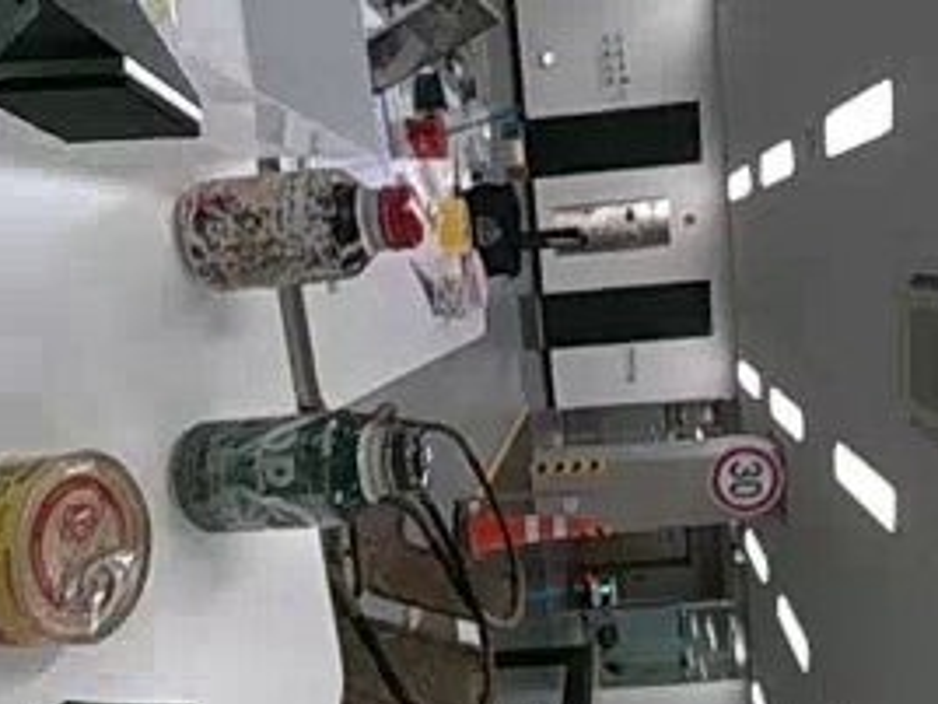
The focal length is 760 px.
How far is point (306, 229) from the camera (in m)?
0.426
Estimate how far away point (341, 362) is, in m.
0.968
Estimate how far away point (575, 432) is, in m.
8.589
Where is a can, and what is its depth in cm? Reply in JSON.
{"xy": [47, 530], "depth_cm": 27.9}
